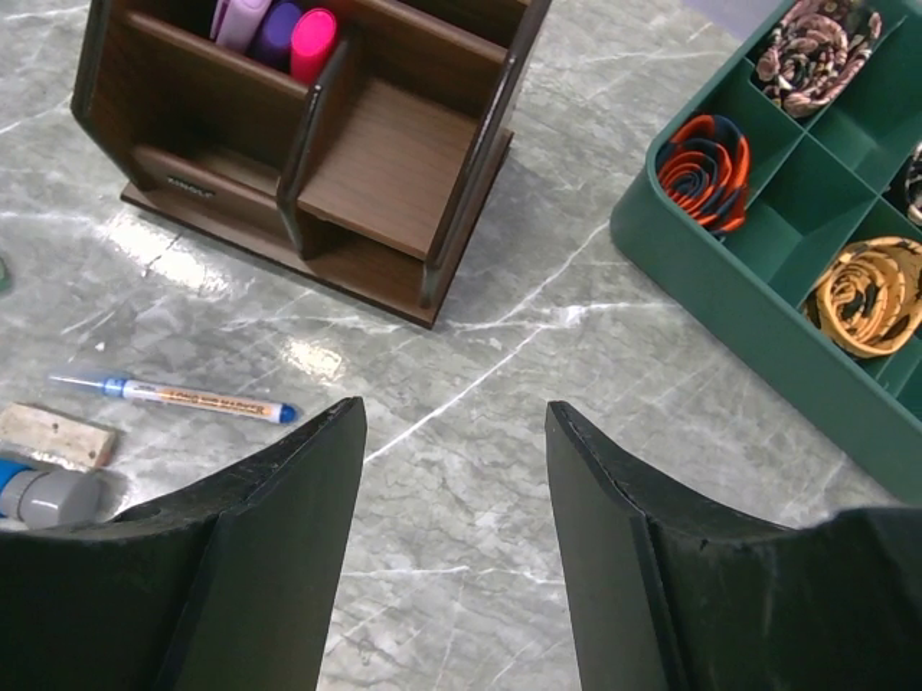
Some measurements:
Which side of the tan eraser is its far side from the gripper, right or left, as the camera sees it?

Left.

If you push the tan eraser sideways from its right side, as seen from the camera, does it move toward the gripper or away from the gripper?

Away from the gripper.

